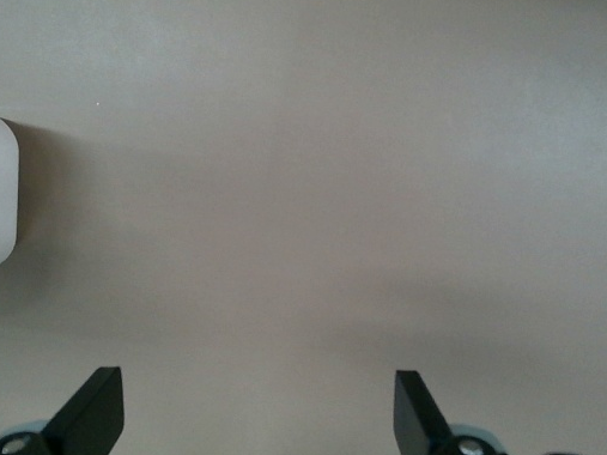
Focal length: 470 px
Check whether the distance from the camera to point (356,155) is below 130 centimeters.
yep
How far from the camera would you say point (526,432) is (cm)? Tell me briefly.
I'd say 65.6 centimeters.
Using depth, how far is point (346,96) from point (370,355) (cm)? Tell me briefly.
I get 34.1 centimeters.
